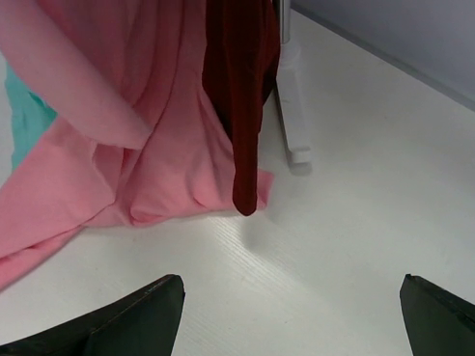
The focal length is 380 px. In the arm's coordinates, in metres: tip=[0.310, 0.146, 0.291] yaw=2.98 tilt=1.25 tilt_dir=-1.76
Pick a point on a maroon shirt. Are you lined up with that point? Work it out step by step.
Maroon shirt: at (240, 96)
Spot straight below the gripper: (275, 349)
Error right in the picture ≈ -0.033 m
Error up in the picture ≈ 0.166 m
Picture right, in the arm's axes = (cos(yaw), sin(yaw)) = (cos(2.98), sin(2.98)) = (-0.987, 0.161)
Picture up, in the arm's axes = (-sin(yaw), cos(yaw)) = (-0.161, -0.987)
Move = error right · picture right + error up · picture up = -0.033 · (-0.987, 0.161) + 0.166 · (-0.161, -0.987) = (0.006, -0.169) m
Goal = tip + move = (0.310, 0.146) + (0.006, -0.169) = (0.316, -0.023) m
Distance to move = √(0.006² + (-0.169)²) = 0.169 m
Lined up (within 0.02 m)? 0.169 ≥ 0.02, so no
